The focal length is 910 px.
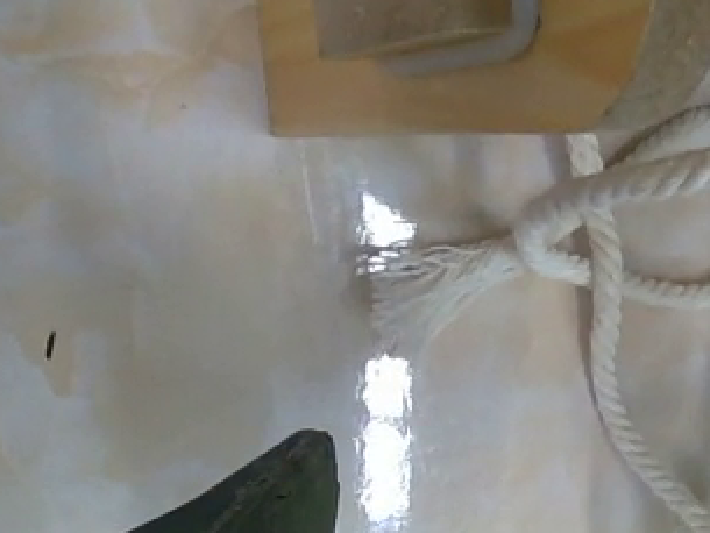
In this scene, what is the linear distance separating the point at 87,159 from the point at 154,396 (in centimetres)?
4.3

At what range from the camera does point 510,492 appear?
20.3 cm

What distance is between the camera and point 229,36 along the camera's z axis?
0.170 metres

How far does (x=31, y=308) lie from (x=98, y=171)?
26 millimetres

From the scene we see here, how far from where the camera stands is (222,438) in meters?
0.177

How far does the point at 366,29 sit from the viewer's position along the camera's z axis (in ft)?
0.339

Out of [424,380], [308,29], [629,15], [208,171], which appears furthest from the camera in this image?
[424,380]

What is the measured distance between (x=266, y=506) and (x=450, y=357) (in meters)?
0.088

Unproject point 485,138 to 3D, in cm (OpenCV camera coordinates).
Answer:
(2.7, -2.7, 19.1)

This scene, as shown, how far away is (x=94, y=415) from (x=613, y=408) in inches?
4.56

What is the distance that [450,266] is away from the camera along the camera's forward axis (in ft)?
0.626

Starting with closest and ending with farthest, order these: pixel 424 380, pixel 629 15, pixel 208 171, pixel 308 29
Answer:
pixel 629 15 → pixel 308 29 → pixel 208 171 → pixel 424 380

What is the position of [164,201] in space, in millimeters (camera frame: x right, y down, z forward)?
(-33, -11, 169)

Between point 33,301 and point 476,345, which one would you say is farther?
point 476,345

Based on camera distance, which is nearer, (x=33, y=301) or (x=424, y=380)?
(x=33, y=301)

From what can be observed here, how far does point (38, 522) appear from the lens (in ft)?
0.545

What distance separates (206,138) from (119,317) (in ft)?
0.115

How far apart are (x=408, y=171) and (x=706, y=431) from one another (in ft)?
0.356

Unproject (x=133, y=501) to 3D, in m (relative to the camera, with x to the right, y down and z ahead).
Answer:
(-0.040, 0.043, 0.172)

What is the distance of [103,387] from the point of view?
16.8 cm

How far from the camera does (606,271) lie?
203 mm

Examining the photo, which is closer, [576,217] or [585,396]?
[576,217]

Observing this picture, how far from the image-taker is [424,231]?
0.188 metres
